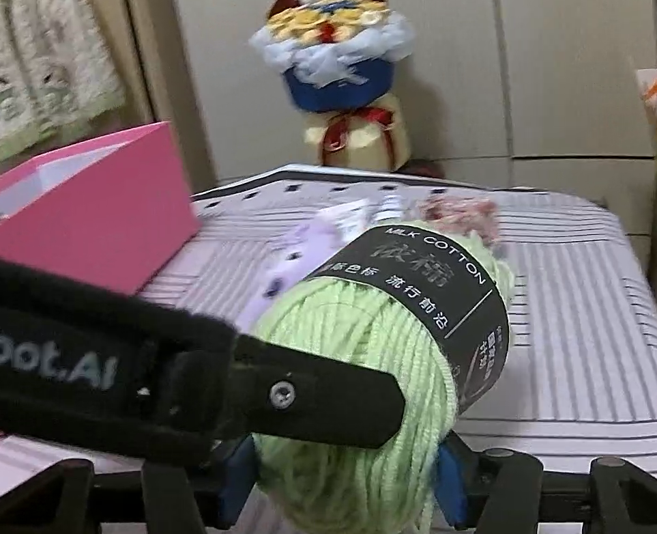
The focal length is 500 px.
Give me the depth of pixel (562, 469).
191 millimeters
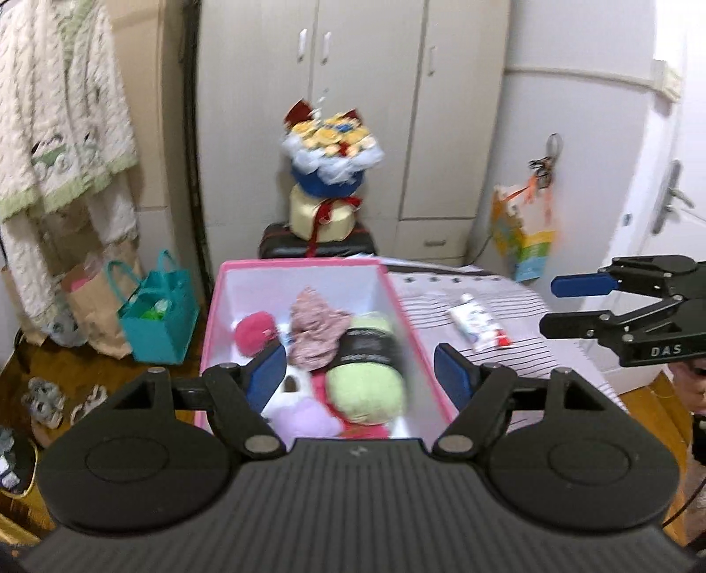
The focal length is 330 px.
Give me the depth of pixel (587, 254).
748 millimeters
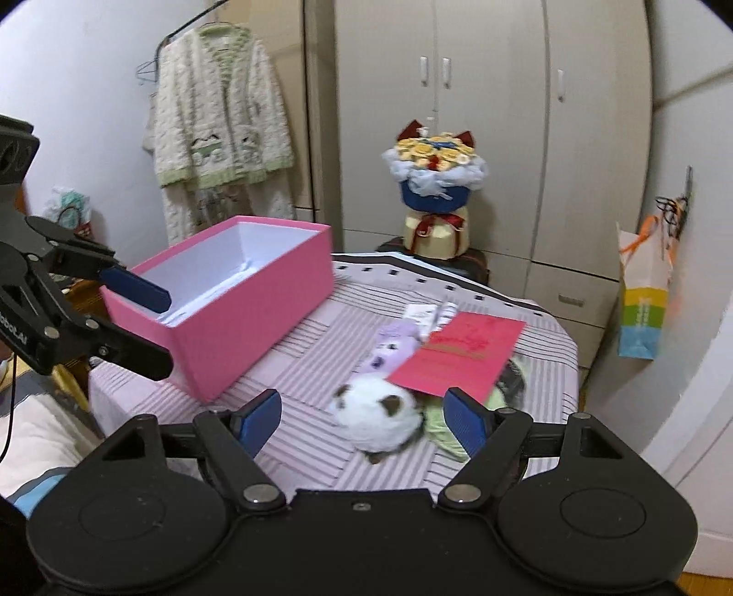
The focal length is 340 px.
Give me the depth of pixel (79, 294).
986 millimeters
